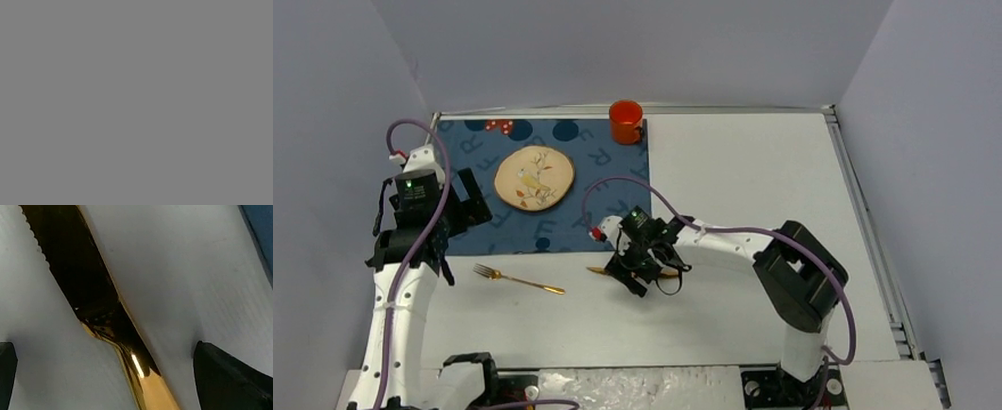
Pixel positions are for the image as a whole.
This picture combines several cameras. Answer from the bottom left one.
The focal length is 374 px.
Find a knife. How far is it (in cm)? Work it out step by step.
Position in the image: (59, 230)
Edges: (65, 296), (109, 274)
Span in the image = √((109 - 65)² + (296 - 274)²) = 49 px
Physical span ≈ 1.8 cm
Depth = focal length · physical span / span in the image = 374 · 1.8 / 49 = 13.7 cm
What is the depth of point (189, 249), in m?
0.131
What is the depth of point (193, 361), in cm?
14.6
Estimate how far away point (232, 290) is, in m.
0.137
